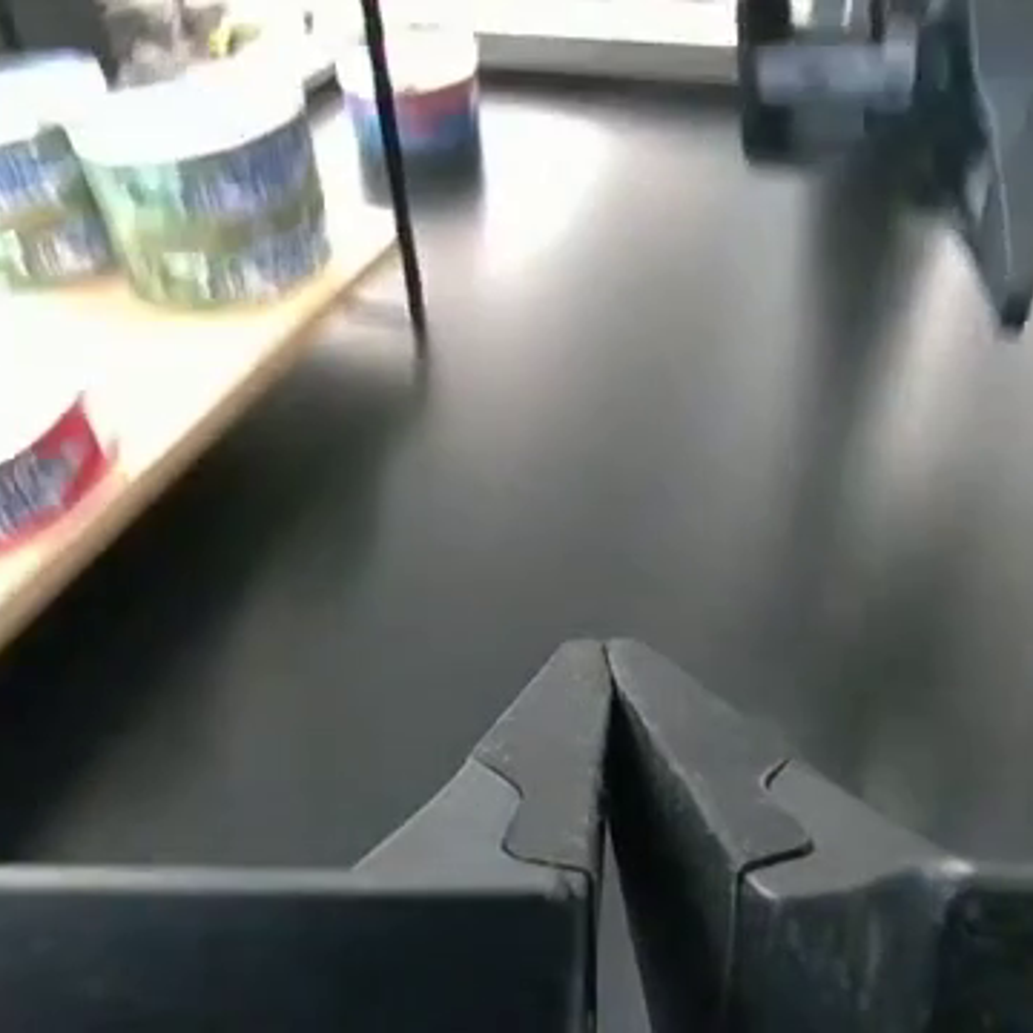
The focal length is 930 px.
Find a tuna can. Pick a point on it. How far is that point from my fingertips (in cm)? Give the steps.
Where the fingertips would meet: at (611, 689), depth ~ 11.0 cm
Tuna can: at (196, 147), depth ~ 31.8 cm
Forward = object depth - fingertip depth = 31.8 - 11.0 = 20.8 cm
Right of the fingertips ~ -12.3 cm
Down from the fingertips ~ -14.9 cm
Distance = sqrt(forward**2 + right**2 + down**2) = sqrt(20.8**2 + (-12.3)**2 + (-14.9)**2) = 28.4 cm
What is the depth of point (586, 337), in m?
0.41
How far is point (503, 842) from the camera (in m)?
0.06
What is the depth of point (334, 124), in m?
0.61
